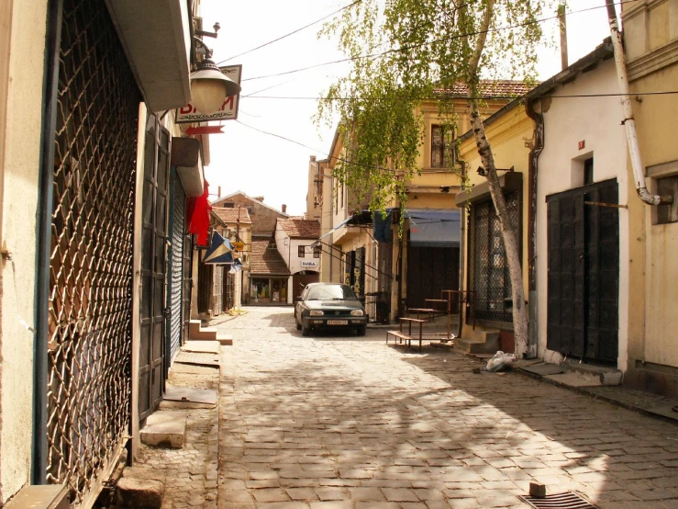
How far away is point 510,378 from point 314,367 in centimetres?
337

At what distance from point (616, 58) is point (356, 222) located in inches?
601

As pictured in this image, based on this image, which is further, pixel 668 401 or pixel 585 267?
pixel 585 267

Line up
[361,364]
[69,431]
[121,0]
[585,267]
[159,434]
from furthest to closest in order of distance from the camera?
1. [361,364]
2. [585,267]
3. [159,434]
4. [121,0]
5. [69,431]

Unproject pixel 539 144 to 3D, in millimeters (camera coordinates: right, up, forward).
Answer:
(3557, 1941, 11383)

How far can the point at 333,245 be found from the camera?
36.9 metres

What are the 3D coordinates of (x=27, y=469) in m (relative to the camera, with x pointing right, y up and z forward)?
(-1.12, -0.77, 2.30)

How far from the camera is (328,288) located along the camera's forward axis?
66.2ft

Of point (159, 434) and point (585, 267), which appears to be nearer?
point (159, 434)

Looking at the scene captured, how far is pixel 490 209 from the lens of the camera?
1382 cm

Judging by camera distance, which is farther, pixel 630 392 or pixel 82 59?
pixel 630 392

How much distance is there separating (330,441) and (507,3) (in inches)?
315

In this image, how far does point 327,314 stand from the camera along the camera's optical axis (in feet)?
59.9

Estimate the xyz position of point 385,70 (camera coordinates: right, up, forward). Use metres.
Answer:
(0.84, 3.32, 11.60)

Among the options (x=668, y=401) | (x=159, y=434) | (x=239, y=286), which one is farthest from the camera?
(x=239, y=286)

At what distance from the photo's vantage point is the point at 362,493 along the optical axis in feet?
15.0

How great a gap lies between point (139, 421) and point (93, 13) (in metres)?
3.58

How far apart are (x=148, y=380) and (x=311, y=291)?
45.9 feet

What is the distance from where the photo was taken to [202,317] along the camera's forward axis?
22.2 m

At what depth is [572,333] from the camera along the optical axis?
10.0 metres

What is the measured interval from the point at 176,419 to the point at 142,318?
1087 millimetres

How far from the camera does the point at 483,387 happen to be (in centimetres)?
937

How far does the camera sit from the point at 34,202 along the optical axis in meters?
2.30
